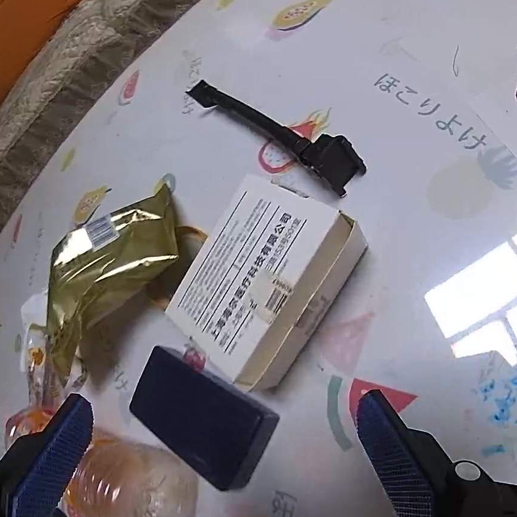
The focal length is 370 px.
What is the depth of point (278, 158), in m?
0.225
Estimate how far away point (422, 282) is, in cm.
15.8
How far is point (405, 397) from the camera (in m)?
0.152
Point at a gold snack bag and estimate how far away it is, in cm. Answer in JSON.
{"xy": [123, 245], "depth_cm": 23.1}
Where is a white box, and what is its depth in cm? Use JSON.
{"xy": [280, 253], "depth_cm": 16.0}
